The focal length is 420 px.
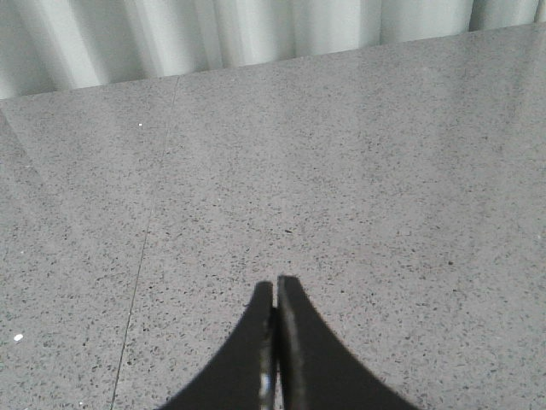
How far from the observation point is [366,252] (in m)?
0.329

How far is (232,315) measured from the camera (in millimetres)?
297

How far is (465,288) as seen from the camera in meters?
0.294

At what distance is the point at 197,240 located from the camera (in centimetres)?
35.9

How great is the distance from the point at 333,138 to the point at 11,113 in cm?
46.6

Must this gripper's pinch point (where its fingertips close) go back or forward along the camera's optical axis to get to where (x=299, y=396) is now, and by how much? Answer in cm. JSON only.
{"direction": "back", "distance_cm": 5.2}

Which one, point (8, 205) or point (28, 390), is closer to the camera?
point (28, 390)

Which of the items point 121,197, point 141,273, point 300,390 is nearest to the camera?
point 300,390

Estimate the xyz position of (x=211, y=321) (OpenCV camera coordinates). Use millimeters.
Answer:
(-46, 88, 295)

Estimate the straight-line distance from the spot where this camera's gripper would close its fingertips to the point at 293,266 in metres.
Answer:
0.209

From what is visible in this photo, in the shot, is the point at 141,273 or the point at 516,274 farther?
the point at 141,273

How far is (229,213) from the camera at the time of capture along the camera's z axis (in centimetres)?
38.2

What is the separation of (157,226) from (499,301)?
0.912ft

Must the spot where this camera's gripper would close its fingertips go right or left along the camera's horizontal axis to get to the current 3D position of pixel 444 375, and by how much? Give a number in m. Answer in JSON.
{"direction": "right", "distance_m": 0.099}

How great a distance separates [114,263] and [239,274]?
10.8 cm

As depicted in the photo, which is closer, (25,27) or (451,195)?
(451,195)

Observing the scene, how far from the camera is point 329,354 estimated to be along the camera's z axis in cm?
7.7

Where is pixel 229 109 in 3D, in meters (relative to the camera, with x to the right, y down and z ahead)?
(-0.061, -0.112, 0.545)

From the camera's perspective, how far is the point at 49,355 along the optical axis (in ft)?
0.945

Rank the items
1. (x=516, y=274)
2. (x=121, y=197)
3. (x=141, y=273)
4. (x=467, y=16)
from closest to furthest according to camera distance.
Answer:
(x=516, y=274) < (x=141, y=273) < (x=121, y=197) < (x=467, y=16)

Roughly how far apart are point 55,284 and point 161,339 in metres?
0.113

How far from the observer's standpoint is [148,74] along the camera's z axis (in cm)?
64.5

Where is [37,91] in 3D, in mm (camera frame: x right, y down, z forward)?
(-359, -157, 636)

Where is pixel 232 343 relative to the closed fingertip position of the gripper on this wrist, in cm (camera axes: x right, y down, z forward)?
(-0.9, -0.3, -3.5)

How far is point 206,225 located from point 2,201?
22.9 centimetres

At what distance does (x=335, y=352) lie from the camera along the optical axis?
78 mm

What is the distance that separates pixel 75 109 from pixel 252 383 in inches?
23.91
